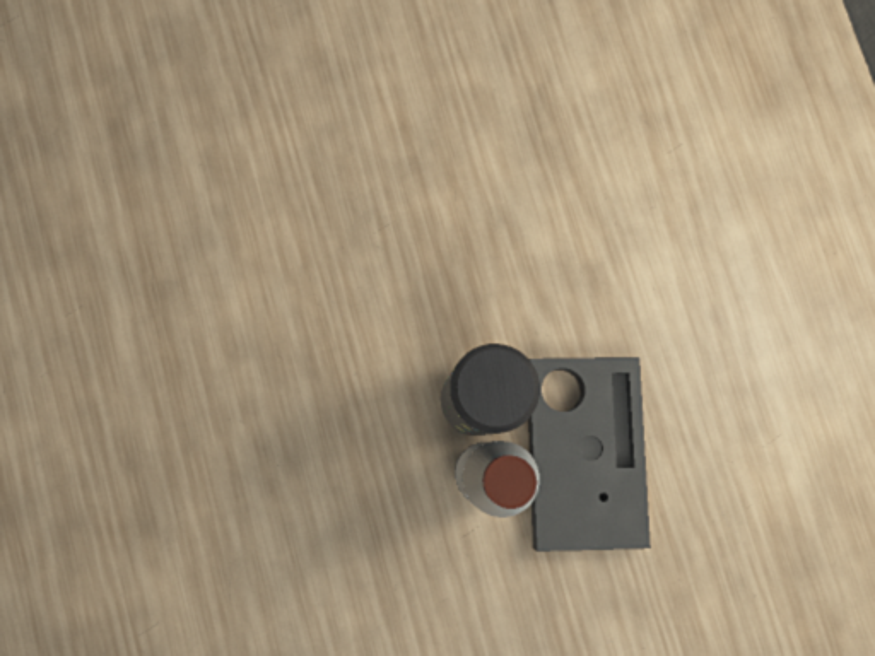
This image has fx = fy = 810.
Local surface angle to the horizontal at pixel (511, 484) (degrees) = 0
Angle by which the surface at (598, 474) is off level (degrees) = 0
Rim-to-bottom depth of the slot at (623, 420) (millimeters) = 11
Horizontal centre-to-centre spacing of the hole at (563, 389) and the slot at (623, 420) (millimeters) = 48
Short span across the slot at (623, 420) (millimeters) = 13
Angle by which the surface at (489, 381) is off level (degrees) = 0
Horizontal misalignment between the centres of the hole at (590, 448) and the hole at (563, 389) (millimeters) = 46
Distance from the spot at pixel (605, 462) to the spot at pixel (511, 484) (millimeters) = 148
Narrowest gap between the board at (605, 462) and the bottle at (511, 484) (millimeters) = 9
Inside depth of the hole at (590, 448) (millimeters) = 4
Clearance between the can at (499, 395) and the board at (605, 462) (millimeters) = 12
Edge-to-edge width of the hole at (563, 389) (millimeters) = 32
